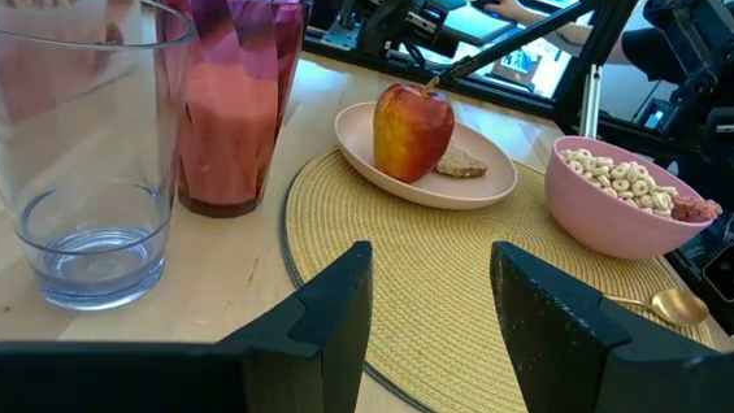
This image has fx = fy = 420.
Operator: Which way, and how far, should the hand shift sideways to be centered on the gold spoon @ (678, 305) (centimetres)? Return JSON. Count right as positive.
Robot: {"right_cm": 24.7}
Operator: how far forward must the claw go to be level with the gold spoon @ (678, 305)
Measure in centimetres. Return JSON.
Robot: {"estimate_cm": 22.0}
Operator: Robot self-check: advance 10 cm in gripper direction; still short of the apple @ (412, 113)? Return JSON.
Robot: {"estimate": true}
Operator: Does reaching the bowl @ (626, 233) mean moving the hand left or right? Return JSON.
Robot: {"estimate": "right"}
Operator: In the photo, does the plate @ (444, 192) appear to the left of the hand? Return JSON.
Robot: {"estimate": false}
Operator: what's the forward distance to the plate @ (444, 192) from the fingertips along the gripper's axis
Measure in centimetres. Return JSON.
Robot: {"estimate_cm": 29.2}
